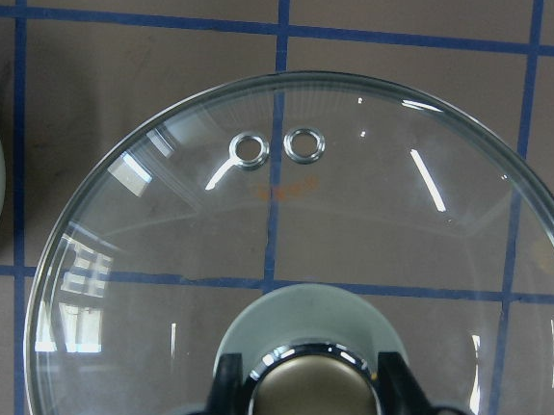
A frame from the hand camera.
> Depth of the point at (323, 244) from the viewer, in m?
0.417
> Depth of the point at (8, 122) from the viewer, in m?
0.409
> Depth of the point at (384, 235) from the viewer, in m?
0.394
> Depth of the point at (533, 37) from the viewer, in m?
0.413
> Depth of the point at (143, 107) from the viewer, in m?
0.410
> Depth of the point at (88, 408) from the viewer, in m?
0.219
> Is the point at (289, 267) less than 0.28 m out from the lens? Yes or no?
No.
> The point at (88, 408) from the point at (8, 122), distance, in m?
0.301
